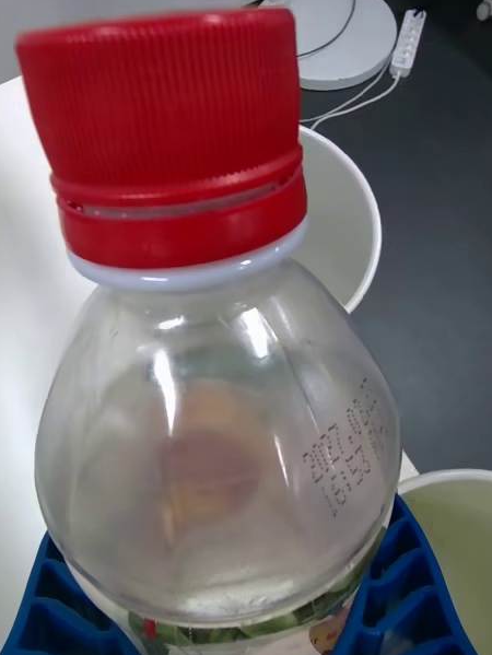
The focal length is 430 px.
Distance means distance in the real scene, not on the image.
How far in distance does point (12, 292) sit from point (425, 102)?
162.0cm

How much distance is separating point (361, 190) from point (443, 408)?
1034 millimetres

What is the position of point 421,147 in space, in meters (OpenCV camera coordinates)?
(0.616, -0.634, 1.519)

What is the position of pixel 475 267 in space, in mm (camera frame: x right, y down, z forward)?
(710, -187, 1344)

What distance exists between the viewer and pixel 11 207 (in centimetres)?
60.9

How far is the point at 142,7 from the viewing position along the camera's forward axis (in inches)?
61.41

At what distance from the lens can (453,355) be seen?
1246 mm

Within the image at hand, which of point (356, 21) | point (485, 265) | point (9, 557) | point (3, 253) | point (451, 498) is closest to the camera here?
point (451, 498)

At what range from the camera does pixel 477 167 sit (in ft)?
4.849

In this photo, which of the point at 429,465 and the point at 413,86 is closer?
the point at 429,465

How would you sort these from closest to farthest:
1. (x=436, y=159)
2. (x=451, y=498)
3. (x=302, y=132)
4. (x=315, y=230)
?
(x=451, y=498) < (x=302, y=132) < (x=315, y=230) < (x=436, y=159)

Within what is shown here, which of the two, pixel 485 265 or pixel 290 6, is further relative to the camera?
pixel 290 6

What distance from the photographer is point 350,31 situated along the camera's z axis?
167.9 centimetres

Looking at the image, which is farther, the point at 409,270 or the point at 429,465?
the point at 409,270

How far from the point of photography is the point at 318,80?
5.221 feet

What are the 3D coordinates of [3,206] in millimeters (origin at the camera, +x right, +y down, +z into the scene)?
(-350, -176, 610)

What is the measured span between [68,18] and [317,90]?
0.907 meters

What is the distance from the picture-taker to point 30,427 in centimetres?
49.9

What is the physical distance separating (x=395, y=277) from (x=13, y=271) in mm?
1098

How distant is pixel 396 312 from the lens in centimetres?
130.4

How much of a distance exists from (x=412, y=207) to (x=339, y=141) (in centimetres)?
36.0

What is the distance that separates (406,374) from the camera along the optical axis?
123.6 cm

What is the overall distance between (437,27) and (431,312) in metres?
1.249
